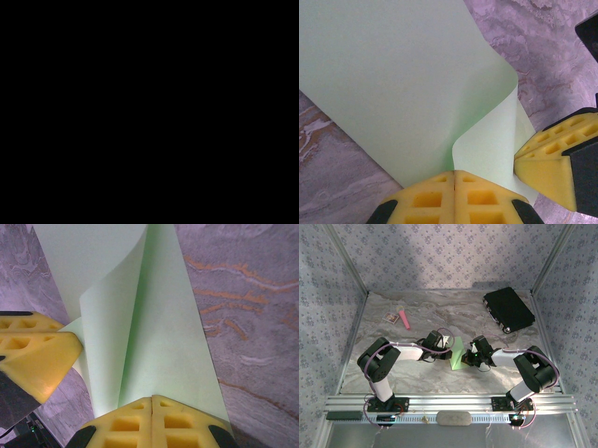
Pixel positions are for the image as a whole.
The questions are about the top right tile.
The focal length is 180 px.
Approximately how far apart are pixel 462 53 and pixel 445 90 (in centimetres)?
2.7

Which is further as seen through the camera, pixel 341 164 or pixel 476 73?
pixel 476 73

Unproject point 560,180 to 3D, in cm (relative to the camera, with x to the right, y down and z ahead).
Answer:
(6.3, 3.9, 10.4)

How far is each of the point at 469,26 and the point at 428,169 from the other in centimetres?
8.9

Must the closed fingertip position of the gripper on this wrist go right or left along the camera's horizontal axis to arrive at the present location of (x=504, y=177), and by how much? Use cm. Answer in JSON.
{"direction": "right", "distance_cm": 3.5}

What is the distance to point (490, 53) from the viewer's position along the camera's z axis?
124mm

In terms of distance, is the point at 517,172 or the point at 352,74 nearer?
the point at 352,74

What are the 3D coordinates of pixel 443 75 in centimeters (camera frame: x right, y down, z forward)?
(-0.4, -2.1, 10.3)

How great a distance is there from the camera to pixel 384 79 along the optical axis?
3.34 inches

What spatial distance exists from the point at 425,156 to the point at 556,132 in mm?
100

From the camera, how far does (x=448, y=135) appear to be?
102mm

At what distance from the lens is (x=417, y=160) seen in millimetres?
92

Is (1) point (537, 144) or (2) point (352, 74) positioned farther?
(1) point (537, 144)

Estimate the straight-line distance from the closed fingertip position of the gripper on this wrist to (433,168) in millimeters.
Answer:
12

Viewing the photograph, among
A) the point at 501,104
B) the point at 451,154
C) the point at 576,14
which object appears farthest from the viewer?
the point at 576,14

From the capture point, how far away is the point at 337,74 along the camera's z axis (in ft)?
0.24

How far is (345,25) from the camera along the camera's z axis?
7.6 cm

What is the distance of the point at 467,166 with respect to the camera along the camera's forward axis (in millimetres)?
108

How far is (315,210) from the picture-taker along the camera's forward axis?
69 millimetres

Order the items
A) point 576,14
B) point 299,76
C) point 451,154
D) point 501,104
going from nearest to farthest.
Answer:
point 299,76, point 451,154, point 501,104, point 576,14

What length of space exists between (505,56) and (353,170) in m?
0.12

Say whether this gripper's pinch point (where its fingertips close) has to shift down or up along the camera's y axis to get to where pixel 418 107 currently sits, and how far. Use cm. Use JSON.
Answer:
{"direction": "up", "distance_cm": 3.7}

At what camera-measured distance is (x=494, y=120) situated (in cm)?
12.1

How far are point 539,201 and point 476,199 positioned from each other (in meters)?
0.11

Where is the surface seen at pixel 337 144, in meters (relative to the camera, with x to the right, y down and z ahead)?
(-0.046, 0.013, 0.073)

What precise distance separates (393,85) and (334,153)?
0.124 ft

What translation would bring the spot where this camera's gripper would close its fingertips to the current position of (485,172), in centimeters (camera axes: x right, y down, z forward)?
(2.0, 0.2, 2.0)
